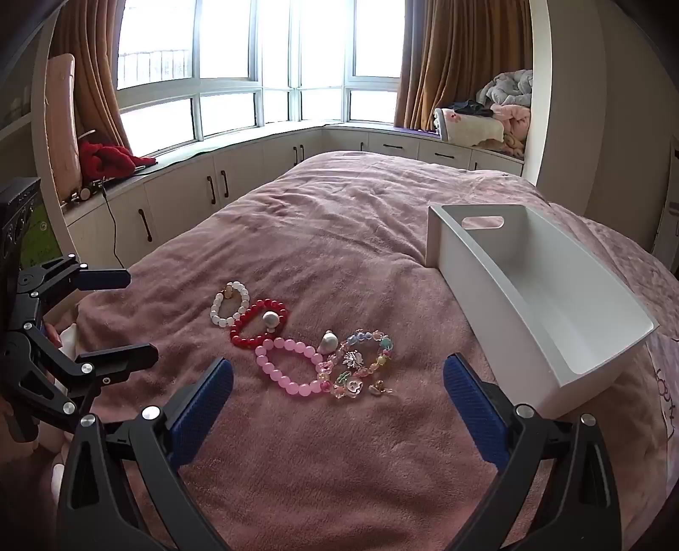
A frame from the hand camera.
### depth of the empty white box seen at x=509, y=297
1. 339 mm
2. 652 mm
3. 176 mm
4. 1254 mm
3. 176 mm

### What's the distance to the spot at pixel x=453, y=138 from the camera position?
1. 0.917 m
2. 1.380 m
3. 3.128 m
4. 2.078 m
2. 1.380 m

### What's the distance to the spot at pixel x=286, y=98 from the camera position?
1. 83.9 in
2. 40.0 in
1. 83.9 in

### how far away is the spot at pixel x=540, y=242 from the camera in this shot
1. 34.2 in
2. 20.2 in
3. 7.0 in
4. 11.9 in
4. 11.9 in

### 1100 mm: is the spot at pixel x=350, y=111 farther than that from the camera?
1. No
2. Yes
2. Yes

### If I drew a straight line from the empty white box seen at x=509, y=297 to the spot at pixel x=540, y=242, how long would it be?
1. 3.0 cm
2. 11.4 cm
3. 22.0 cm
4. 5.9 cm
3. 22.0 cm

